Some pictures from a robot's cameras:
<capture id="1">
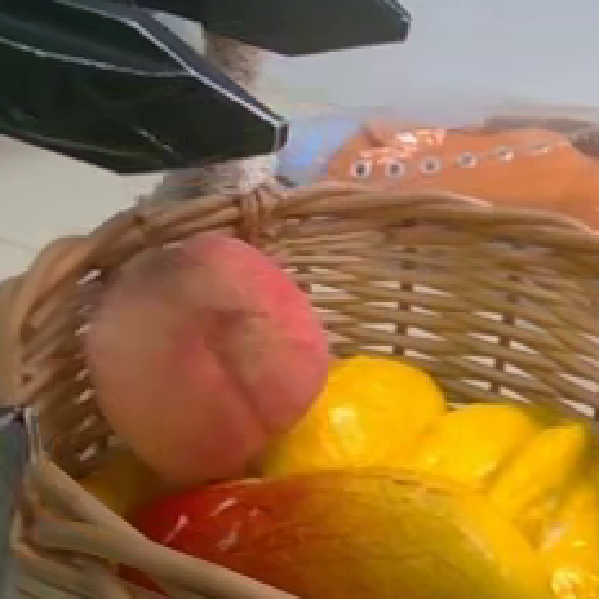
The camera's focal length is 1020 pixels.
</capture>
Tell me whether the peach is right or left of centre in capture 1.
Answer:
left
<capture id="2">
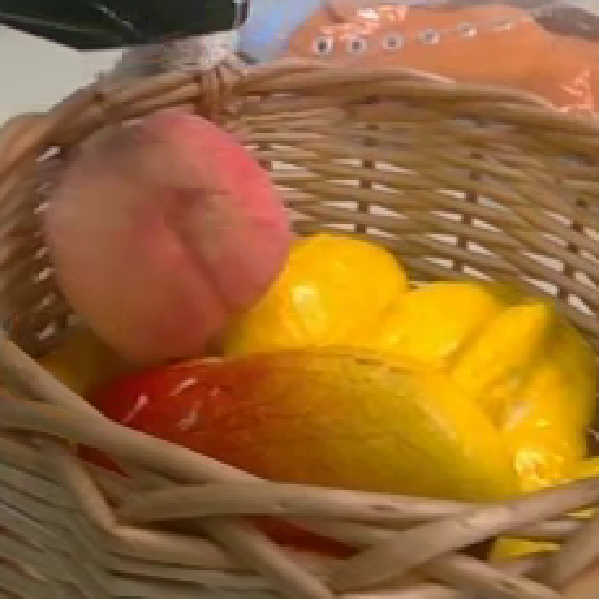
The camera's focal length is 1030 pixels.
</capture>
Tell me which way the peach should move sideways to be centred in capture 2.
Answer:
right
